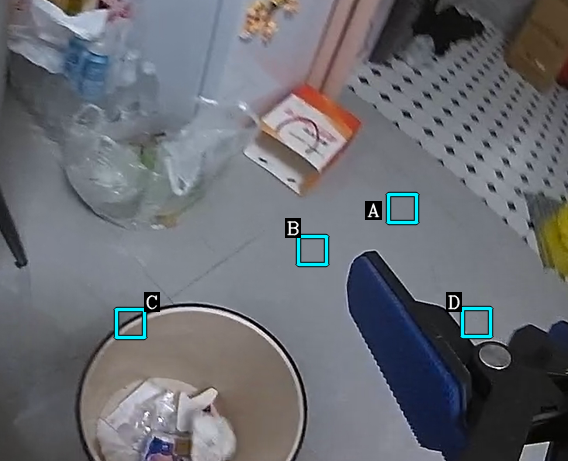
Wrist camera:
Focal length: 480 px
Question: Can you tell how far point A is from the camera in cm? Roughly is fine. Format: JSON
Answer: {"result_cm": 134}

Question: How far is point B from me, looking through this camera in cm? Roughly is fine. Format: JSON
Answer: {"result_cm": 116}

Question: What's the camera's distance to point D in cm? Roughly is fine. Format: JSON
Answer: {"result_cm": 121}

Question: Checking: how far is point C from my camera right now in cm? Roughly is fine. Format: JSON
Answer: {"result_cm": 49}

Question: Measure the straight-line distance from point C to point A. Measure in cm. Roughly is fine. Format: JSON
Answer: {"result_cm": 100}

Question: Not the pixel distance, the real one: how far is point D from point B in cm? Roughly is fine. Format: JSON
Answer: {"result_cm": 51}

